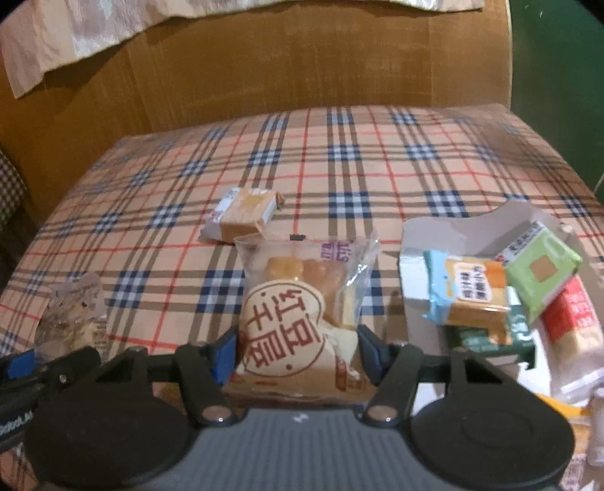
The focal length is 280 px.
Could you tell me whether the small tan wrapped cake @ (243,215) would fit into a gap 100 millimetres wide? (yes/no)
Yes
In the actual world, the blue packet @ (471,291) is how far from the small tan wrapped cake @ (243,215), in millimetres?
181 millimetres
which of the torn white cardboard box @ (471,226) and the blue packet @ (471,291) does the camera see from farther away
The torn white cardboard box
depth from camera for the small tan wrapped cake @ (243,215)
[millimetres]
232 millimetres
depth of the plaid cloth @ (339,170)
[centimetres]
29.9 centimetres
